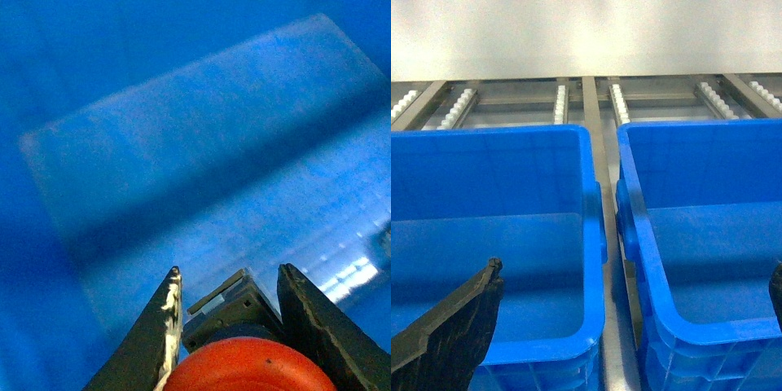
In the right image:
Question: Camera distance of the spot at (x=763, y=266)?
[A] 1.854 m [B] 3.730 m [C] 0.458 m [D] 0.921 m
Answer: C

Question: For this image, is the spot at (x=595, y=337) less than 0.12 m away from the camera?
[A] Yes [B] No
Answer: B

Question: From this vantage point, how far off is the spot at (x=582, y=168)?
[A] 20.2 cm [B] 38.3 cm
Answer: B

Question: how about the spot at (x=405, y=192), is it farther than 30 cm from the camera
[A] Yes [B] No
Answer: A

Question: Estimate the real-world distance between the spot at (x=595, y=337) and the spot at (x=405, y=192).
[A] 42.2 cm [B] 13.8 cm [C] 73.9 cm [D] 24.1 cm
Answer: A

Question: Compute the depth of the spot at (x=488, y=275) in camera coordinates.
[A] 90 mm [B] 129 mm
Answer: A

